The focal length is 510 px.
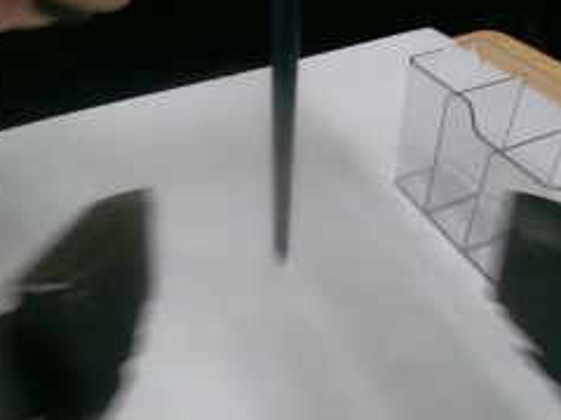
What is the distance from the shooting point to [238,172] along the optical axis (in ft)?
1.347

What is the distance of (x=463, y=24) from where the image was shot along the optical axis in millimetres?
1557

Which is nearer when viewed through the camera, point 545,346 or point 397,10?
point 545,346

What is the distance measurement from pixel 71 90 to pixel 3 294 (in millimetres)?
1003

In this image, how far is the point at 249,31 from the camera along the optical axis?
4.098ft

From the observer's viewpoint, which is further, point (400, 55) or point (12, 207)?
point (400, 55)

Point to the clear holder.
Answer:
[503,156]

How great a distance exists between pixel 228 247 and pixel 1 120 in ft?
3.649

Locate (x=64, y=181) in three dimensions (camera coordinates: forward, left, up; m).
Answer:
(0.411, 0.175, 0.023)

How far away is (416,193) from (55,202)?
27.4 centimetres

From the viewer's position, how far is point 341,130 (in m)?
0.448

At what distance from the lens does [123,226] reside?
0.269 feet

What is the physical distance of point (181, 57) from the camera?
4.046ft

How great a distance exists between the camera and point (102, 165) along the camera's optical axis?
427mm

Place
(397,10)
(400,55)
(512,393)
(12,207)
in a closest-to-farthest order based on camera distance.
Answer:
(512,393) → (12,207) → (400,55) → (397,10)

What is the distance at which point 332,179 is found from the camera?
0.398 m

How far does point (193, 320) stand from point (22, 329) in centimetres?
24.5

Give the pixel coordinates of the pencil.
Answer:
[282, 97]

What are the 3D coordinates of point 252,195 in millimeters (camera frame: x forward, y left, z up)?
(388, 22, 11)
